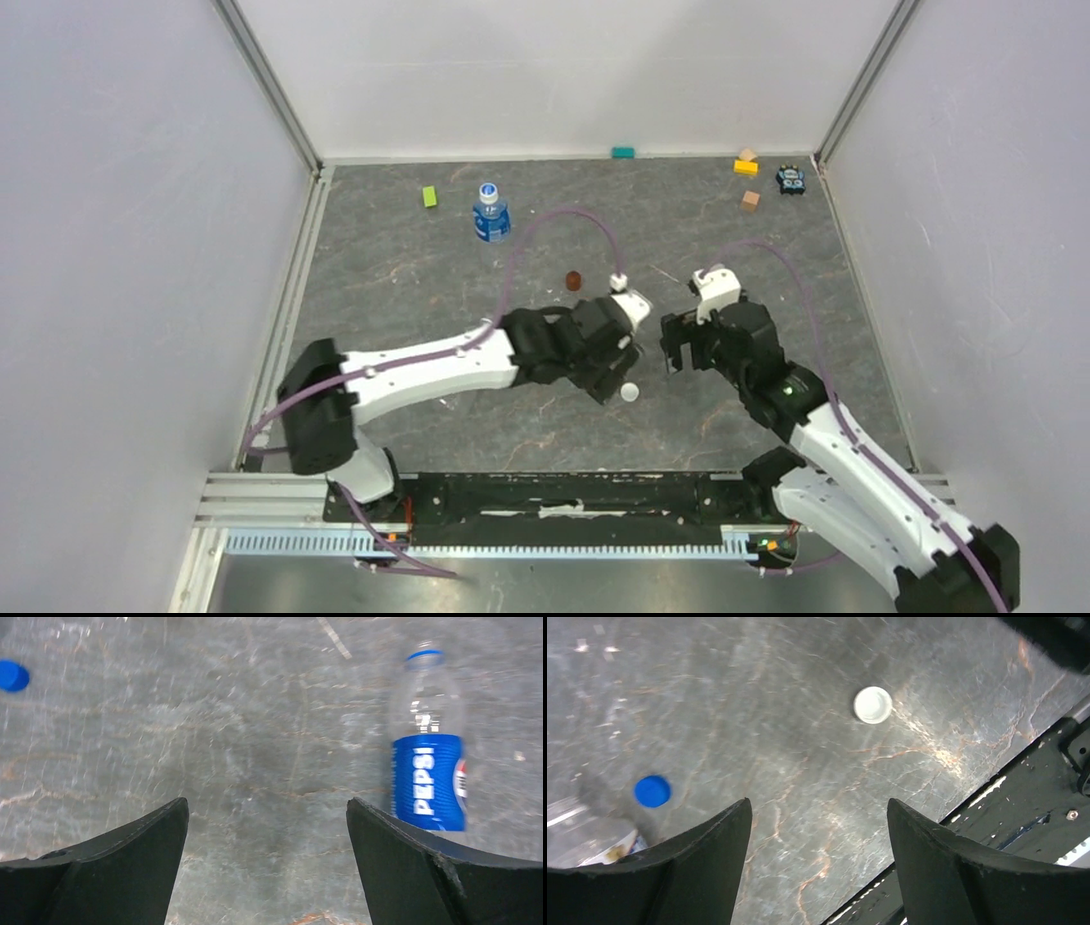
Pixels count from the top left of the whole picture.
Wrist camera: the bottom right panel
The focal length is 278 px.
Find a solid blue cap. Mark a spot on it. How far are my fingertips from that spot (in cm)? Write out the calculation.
Where the fingertips would meet: at (819, 806), depth ≈ 14.9 cm
Solid blue cap: at (652, 791), depth ≈ 25.8 cm
Forward = object depth - fingertip depth = 25.8 - 14.9 = 10.9 cm
Right of the fingertips ≈ -15.8 cm
Down from the fingertips ≈ 0.0 cm
Total distance = √(forward² + right² + down²) = √(10.9² + (-15.8)² + 0.0²) = 19.2 cm
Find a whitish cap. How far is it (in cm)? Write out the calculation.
Location: (873, 704)
Edges: (853, 705), (892, 705)
Span in pixels = 892 - 853 = 39 px
Real span ≈ 3.4 cm
Distance from the camera = focal length · real span / span in pixels = 278 · 3.4 / 39 = 24.2 cm
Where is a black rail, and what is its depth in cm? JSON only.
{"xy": [1033, 803], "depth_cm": 27.2}
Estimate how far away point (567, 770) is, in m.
0.265
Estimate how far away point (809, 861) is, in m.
0.289
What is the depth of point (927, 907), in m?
0.092
